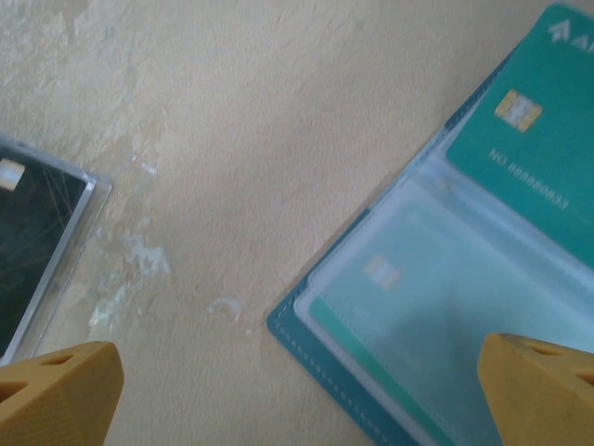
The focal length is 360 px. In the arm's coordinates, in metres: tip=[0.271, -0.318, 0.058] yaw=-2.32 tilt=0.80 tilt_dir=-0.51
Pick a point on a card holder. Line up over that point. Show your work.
Card holder: pixel (408, 307)
Where the gripper would land: (319, 349)
Gap right in the picture: about 0.031 m
Gap up in the picture: about 0.014 m
Picture right, in the arm's axes = (cos(yaw), sin(yaw)) = (cos(-2.32), sin(-2.32)) = (-0.681, -0.732)
Picture up, in the arm's axes = (-sin(yaw), cos(yaw)) = (0.732, -0.681)
Move = gap right * picture right + gap up * picture up = 0.031 * (-0.681, -0.732) + 0.014 * (0.732, -0.681) = (-0.011, -0.032) m
New position = tip + move = (0.271, -0.318) + (-0.011, -0.032) = (0.260, -0.350) m
Distance to move = sqrt((-0.011)^2 + (-0.032)^2) = 0.034 m
Lined up before the move (within 0.02 m)? 0.034 >= 0.02, so no
